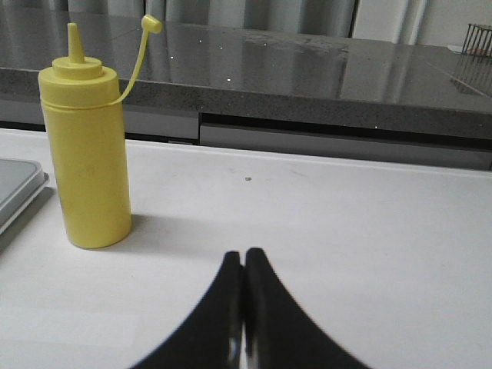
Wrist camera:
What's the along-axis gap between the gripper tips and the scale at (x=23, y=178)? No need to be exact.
Around 27 cm
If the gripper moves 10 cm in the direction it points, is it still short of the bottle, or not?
Yep
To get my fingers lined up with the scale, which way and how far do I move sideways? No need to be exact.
24 cm to the left
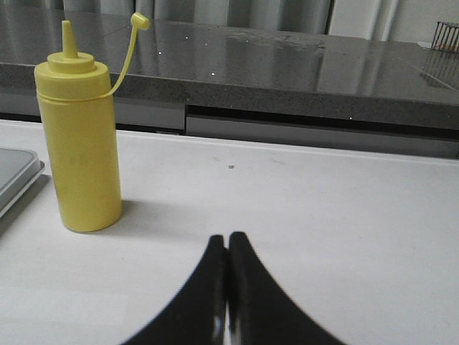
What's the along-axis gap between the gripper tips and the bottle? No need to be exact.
Around 20 cm
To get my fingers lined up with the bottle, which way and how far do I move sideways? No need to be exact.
13 cm to the left
